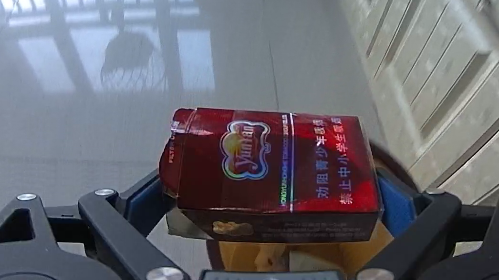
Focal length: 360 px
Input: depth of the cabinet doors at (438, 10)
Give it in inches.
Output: 19.8 in or so.
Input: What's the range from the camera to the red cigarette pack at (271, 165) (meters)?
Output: Depth: 0.126 m.
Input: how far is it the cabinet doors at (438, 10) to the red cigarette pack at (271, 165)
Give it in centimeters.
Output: Roughly 48.4 cm in a straight line.
